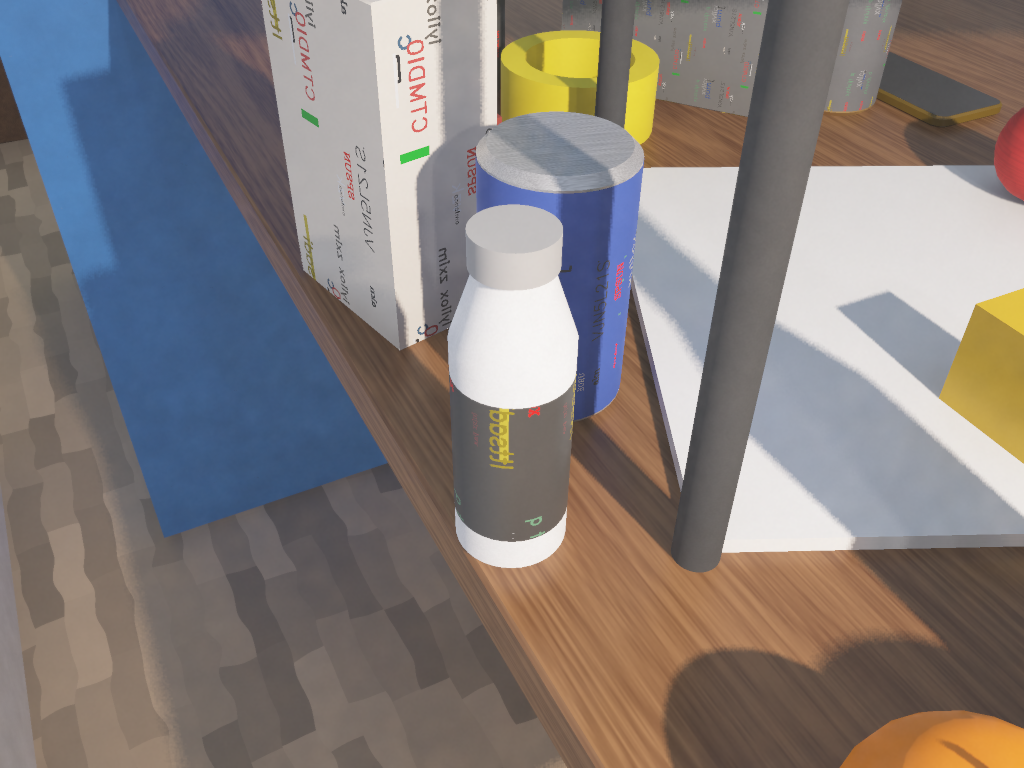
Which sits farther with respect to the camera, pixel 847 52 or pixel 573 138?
pixel 847 52

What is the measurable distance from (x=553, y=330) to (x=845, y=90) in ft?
1.56

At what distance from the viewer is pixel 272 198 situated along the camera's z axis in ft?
1.90

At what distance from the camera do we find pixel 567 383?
30.9cm

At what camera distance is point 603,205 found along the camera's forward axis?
1.140 ft

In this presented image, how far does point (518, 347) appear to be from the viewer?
29.1 cm

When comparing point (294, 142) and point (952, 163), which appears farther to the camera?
point (952, 163)

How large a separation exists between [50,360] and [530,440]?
5.613 ft

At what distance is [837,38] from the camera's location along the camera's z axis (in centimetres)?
22.9

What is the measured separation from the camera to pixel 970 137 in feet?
2.15

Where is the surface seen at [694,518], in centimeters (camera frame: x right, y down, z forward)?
(6.6, 4.9, 33.7)

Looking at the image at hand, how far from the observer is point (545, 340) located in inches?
11.55

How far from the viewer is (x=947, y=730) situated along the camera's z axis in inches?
9.30

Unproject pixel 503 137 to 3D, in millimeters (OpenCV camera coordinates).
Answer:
(-3, -97, 365)

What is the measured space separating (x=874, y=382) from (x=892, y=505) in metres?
0.08

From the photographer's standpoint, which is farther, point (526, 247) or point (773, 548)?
point (773, 548)

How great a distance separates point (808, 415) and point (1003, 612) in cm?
11.2
